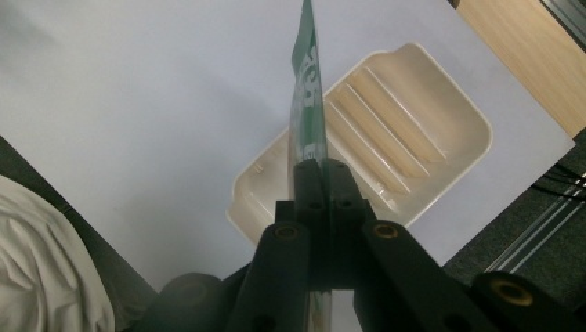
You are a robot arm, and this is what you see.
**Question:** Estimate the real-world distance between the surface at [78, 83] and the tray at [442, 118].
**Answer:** 42.4 cm

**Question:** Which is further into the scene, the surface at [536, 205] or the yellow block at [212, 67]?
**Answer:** Can't see any yellow block

